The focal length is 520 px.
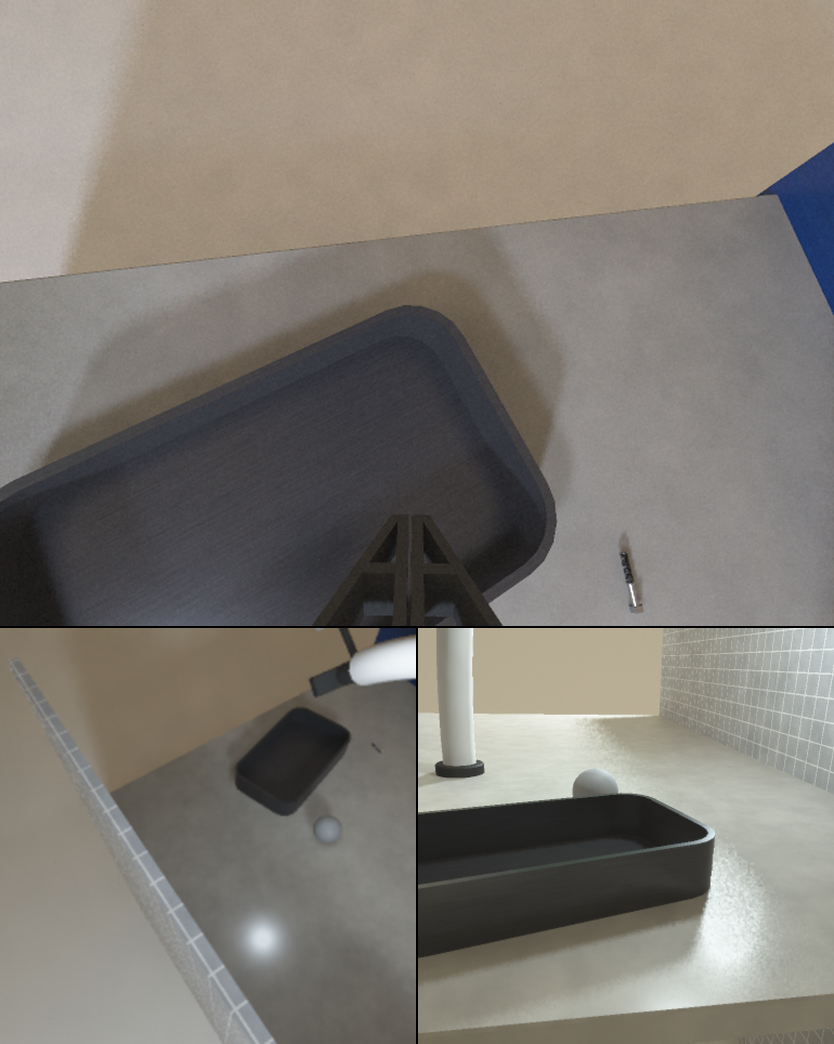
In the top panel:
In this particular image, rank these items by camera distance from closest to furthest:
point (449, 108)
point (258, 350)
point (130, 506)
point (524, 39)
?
point (130, 506)
point (258, 350)
point (449, 108)
point (524, 39)

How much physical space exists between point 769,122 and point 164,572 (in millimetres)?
2001

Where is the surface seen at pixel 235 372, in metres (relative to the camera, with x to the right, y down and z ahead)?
(-0.133, 0.043, 0.385)

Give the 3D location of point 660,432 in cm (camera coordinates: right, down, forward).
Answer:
(19.8, 9.7, 42.8)

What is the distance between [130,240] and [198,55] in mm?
551

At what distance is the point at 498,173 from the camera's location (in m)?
1.42

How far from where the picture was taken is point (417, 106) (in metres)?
1.44

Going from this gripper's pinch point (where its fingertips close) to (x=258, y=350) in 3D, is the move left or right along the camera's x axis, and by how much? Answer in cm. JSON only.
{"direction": "left", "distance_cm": 11.7}

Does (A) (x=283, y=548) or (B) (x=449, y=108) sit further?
(B) (x=449, y=108)

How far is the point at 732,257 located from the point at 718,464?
19.7 centimetres

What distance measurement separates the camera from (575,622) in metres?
0.37

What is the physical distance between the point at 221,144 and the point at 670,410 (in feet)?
3.99

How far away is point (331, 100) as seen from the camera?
1.40m

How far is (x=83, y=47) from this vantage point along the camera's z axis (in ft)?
4.33

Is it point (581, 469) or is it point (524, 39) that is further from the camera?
point (524, 39)

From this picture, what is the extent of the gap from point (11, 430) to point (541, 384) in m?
0.38

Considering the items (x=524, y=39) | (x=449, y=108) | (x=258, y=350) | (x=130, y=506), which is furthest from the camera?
(x=524, y=39)

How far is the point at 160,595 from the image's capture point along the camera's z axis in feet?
1.08

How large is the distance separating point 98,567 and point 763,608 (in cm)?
47.0

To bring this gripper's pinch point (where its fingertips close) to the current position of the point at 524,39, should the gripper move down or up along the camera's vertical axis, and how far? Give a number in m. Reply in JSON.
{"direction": "up", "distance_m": 0.885}

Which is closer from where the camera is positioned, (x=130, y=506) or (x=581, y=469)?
(x=130, y=506)

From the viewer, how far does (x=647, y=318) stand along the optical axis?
0.46 metres

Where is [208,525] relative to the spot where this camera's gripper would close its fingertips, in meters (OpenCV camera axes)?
(-0.136, 0.086, 0.213)

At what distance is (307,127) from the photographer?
1359 mm

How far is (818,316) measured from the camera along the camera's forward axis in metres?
0.49

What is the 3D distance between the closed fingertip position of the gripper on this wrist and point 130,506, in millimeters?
289

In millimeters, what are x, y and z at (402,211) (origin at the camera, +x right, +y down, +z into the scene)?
(-38, -255, 1326)
